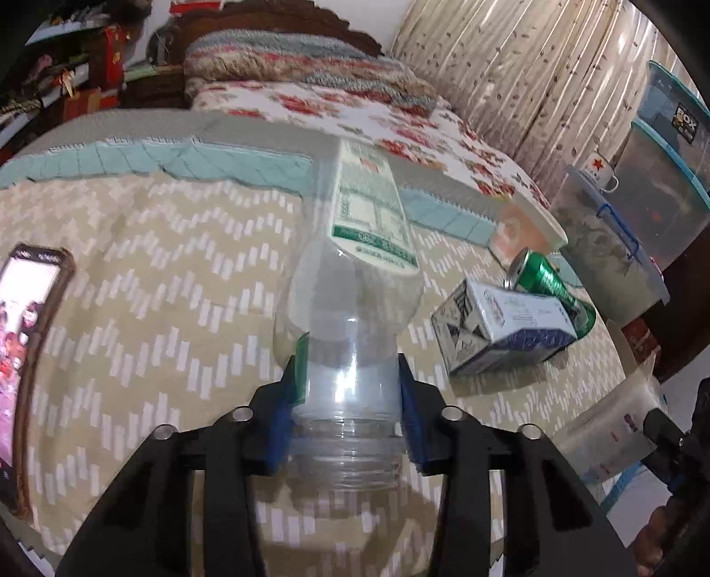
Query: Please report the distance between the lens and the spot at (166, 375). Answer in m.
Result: 0.103 meters.
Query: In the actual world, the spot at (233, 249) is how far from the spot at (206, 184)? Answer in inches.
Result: 3.3 inches.
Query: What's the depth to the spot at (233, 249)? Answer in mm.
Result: 161 millimeters.
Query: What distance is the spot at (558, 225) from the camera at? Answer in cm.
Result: 24.0 centimeters.
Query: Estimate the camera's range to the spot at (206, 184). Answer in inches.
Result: 7.5 inches.
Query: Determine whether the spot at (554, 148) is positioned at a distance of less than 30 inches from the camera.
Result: No.
